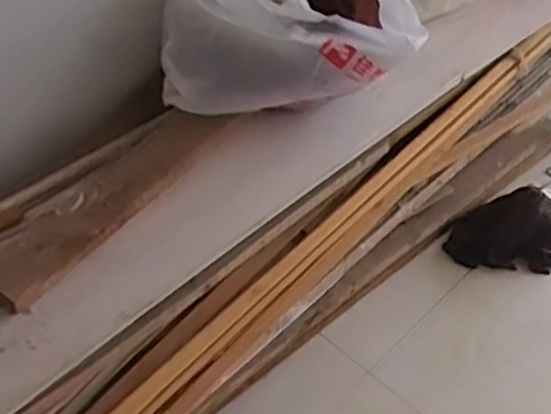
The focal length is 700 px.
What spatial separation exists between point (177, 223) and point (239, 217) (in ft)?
0.310

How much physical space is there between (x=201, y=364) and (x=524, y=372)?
672 millimetres

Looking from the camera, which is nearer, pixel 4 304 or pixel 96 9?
pixel 4 304

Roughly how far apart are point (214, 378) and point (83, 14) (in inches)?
24.85

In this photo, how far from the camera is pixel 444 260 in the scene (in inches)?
61.88

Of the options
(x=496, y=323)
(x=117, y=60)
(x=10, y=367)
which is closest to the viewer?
(x=10, y=367)

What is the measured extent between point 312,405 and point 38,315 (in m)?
0.575

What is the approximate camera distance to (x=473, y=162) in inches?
65.02

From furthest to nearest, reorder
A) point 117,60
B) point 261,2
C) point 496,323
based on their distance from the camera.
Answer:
point 496,323, point 117,60, point 261,2

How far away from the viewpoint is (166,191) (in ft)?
3.855

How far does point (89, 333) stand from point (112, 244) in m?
0.145

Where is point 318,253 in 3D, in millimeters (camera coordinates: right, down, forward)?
(83, 90, 1347)

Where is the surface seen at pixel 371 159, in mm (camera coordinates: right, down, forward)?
(192, -94, 1396)

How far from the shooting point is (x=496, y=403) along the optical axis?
1.363m

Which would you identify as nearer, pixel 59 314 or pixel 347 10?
pixel 59 314

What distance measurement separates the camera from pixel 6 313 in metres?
1.054

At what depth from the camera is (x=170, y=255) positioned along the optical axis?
3.624 ft

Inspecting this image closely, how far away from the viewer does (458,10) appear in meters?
1.547

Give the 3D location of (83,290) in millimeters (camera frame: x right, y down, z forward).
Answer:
(-273, 124, 1071)

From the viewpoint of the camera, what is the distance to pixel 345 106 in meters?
1.331

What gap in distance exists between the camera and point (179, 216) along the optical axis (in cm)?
114.5

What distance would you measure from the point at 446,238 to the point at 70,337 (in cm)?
90.5

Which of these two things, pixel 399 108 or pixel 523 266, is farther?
pixel 523 266
